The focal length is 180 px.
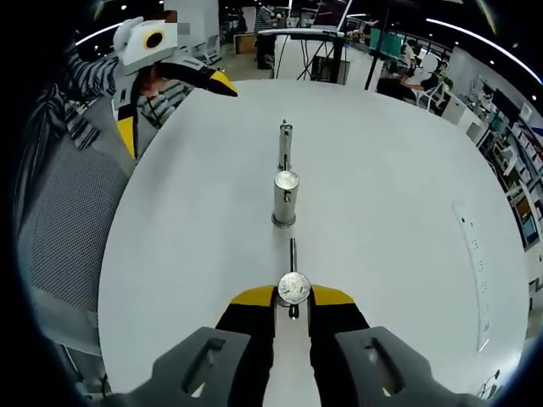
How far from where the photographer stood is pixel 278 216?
0.18 m

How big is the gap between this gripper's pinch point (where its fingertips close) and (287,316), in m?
0.04

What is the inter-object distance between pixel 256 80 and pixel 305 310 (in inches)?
21.88

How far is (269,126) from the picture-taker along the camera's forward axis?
28.5 cm

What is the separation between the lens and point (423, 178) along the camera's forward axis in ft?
0.81

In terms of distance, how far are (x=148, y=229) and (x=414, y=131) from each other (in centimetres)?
57.0

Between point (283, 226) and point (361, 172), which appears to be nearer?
point (283, 226)

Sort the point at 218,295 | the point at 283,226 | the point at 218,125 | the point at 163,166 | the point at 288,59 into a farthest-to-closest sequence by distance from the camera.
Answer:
the point at 288,59, the point at 218,125, the point at 163,166, the point at 283,226, the point at 218,295

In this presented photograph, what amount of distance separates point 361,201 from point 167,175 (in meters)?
0.27

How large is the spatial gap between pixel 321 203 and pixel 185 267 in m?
0.17

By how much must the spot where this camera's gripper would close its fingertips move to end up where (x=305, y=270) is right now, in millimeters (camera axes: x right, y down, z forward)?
(18, -1, 39)

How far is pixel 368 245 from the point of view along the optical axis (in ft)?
0.59

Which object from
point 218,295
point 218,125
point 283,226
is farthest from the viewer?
point 218,125

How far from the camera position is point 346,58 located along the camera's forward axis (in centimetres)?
135.0

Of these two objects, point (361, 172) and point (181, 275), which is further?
point (361, 172)

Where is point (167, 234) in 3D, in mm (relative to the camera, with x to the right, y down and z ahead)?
(-133, 31, 176)

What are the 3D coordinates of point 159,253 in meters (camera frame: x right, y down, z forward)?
(-0.138, 0.051, 0.163)

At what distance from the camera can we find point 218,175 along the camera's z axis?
0.731 feet

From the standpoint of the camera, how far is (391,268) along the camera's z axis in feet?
0.54

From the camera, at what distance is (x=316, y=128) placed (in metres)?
0.29

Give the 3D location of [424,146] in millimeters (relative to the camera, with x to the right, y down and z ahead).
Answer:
(334, -144, 307)

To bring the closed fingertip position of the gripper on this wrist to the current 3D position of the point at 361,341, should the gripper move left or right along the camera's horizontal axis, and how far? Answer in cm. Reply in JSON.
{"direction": "right", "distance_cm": 2.5}

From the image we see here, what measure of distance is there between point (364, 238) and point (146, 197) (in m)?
0.29

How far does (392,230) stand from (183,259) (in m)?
0.24

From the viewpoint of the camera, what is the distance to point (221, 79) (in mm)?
183

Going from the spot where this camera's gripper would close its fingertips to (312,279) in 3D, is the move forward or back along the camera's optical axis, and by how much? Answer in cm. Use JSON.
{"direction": "forward", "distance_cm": 3.5}

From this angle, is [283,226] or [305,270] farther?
[283,226]
